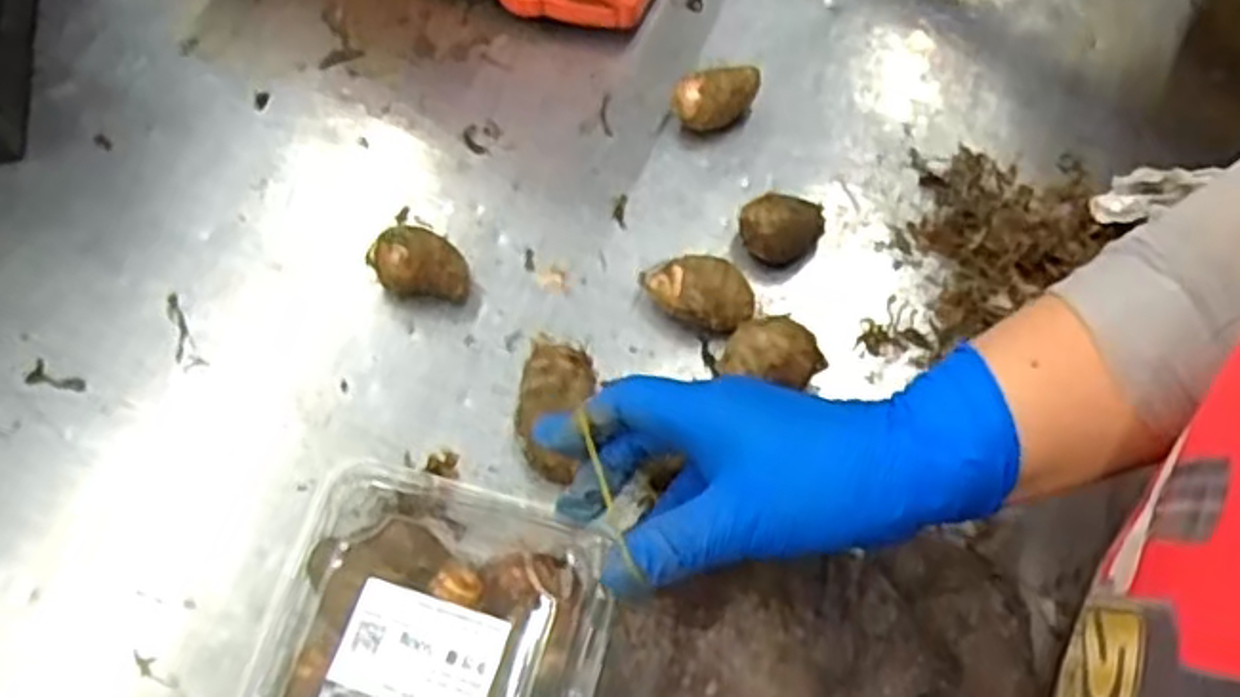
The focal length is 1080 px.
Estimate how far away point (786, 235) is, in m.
0.546
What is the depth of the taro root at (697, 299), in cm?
54.7
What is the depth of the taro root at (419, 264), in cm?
54.7
